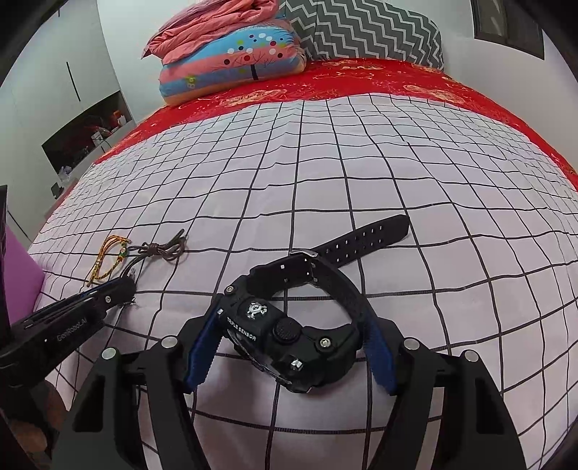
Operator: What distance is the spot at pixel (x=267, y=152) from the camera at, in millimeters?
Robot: 258 mm
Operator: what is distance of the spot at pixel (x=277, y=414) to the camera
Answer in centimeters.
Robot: 8.9 cm
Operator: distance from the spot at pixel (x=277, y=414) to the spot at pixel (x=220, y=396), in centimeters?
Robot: 3.4 cm
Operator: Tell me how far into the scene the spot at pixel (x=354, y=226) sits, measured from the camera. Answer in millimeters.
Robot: 161 mm
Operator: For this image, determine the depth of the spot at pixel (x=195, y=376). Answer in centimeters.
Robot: 6.6 cm
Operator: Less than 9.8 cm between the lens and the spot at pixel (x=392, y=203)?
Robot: No
